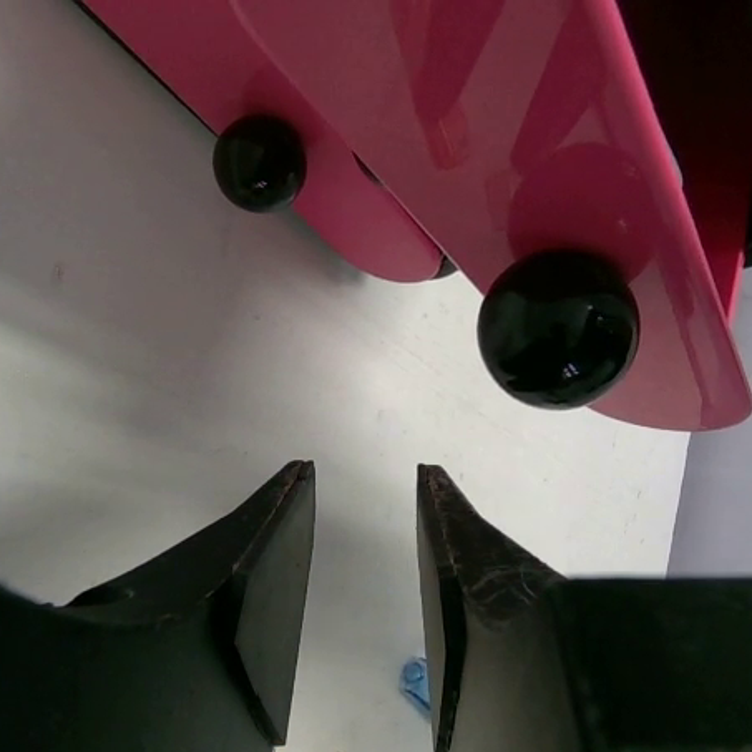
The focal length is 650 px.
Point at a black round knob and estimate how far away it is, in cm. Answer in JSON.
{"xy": [558, 326], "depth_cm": 11.4}
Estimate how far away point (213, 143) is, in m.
0.239
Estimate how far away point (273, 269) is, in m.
0.267
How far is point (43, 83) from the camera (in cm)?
19.2
